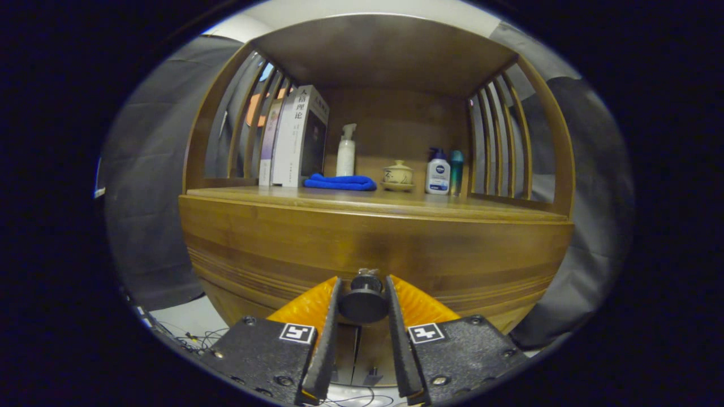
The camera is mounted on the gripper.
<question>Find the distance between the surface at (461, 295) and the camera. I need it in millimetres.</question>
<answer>145mm</answer>
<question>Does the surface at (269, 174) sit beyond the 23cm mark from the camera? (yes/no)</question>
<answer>Yes</answer>
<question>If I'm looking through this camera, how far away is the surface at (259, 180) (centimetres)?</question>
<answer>34.7cm</answer>
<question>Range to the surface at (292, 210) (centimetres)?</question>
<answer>14.9cm</answer>
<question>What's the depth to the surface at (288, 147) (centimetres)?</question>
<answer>32.8cm</answer>
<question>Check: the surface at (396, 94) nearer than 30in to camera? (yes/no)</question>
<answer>Yes</answer>
